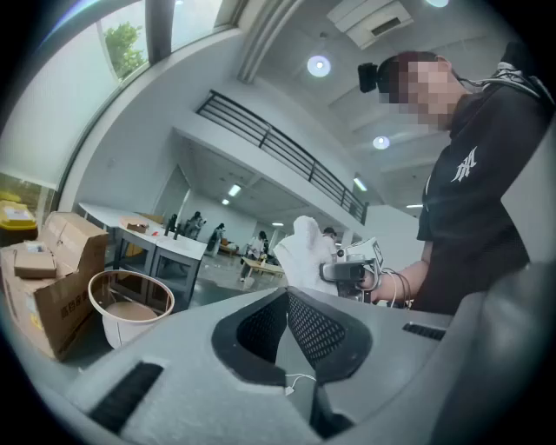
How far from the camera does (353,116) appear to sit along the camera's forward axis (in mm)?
3184

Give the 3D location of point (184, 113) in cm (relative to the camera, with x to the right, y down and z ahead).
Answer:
(-191.8, -212.9, 178.7)

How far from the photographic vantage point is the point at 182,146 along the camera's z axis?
251.1cm

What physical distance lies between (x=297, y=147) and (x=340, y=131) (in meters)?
1.857

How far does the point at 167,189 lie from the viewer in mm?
2866

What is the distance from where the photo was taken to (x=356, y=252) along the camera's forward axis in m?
0.265

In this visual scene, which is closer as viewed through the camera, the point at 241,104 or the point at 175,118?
the point at 175,118

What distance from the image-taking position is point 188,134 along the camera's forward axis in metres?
1.935

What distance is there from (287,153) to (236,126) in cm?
140.8

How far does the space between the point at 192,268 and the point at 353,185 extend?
17.404ft

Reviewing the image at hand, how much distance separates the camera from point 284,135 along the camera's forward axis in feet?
10.192

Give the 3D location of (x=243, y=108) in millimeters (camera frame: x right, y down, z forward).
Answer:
(-935, -2765, 2553)

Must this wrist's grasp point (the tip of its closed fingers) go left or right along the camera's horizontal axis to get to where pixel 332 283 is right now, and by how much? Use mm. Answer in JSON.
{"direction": "right", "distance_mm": 75}

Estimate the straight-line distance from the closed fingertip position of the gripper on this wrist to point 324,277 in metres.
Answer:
0.099

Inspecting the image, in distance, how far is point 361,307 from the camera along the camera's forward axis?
66 millimetres

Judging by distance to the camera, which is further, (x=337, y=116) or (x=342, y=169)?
(x=342, y=169)

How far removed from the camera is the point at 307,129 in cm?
348.2

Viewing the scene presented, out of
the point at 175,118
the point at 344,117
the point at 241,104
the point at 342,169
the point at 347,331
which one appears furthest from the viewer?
the point at 342,169

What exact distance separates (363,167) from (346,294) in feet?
18.675

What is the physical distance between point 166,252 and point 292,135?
3.772 meters

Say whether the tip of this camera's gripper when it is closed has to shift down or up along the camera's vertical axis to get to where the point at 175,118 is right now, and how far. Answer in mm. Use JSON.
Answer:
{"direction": "up", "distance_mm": 1969}

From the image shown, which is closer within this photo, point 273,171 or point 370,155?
point 273,171

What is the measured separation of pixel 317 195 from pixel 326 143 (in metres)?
1.963

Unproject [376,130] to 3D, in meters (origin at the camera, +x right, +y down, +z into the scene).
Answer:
(3.040, -2.916, 3.179)

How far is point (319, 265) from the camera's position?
0.191 meters

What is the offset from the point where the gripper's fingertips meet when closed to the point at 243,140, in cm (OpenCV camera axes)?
(-80.2, -173.4, 230.6)

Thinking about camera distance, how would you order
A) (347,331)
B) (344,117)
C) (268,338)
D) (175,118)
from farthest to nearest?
(344,117), (175,118), (268,338), (347,331)
